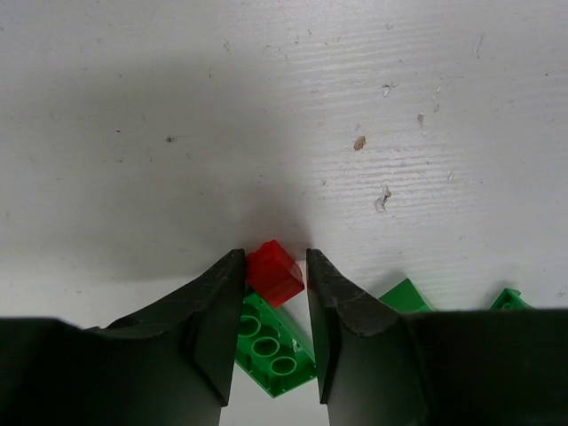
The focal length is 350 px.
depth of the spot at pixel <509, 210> It's about 154 mm away.
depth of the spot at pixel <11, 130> It's about 118 mm away.
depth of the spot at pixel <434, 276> It's about 167 mm away.
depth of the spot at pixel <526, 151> It's about 142 mm away.
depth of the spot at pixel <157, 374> It's about 56 mm away.
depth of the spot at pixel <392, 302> It's about 162 mm away.
